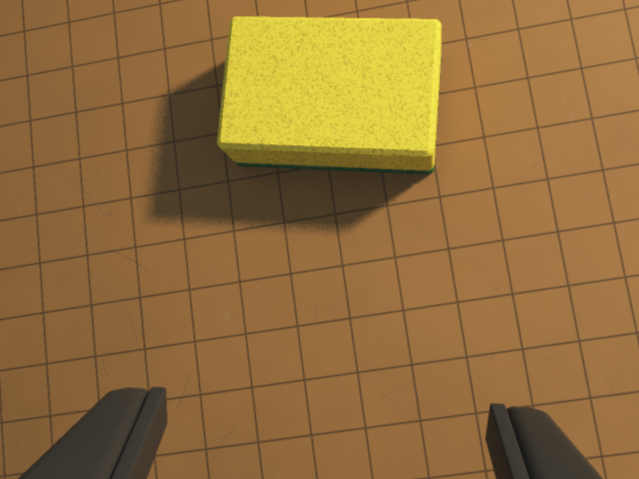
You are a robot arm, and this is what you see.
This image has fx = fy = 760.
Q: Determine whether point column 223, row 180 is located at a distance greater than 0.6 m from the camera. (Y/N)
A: N
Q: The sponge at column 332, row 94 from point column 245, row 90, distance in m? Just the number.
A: 0.037
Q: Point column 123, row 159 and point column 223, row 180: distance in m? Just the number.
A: 0.051
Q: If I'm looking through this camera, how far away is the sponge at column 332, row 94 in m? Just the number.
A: 0.319
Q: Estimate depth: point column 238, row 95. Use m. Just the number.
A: 0.325
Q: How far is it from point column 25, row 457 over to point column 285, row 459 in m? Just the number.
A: 0.119
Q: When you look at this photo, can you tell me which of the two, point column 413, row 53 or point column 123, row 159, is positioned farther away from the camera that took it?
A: point column 123, row 159
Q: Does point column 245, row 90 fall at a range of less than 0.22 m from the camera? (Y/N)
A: N
